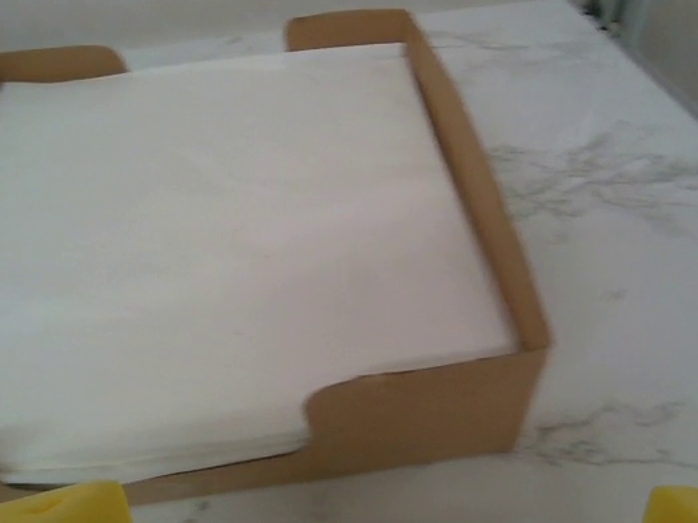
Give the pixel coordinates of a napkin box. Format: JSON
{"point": [424, 411]}
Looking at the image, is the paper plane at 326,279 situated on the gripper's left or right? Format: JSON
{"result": null}
